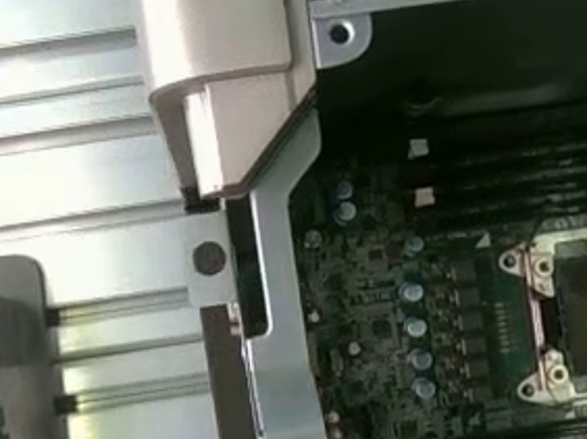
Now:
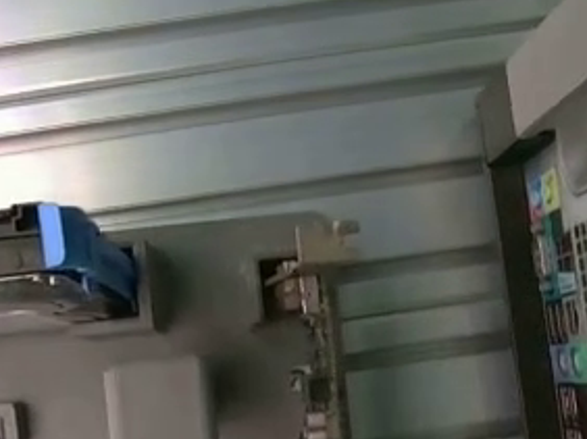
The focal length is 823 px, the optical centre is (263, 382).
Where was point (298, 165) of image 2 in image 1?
[9, 208]
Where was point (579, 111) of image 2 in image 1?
hidden
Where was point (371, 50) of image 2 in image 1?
[81, 93]
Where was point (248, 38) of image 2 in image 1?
out of view
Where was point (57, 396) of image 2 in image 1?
out of view
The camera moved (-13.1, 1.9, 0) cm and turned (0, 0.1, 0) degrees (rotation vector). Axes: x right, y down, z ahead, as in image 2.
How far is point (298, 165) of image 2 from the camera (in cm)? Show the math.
In image 1: (9, 208)
Lens distortion: small
Without the rotation = (9, 208) rotated by (0, -0.1, 0) degrees = (7, 208)
Parallax in x = 7 - 298 = -291 px
Pixels from centre = 7 - 263 = -256 px
Depth = (focal length × move right - pixels from centre × move ahead) / parallax = (823 × (-13.1) - (-256) × 0) / (-291) = (-10781.3 - 0) / (-291) = -10781.3 / (-291) = 37.0 cm
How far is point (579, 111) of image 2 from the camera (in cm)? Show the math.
In image 1: hidden, so can't triangulate
Estimated depth ≈ 28.5 cm
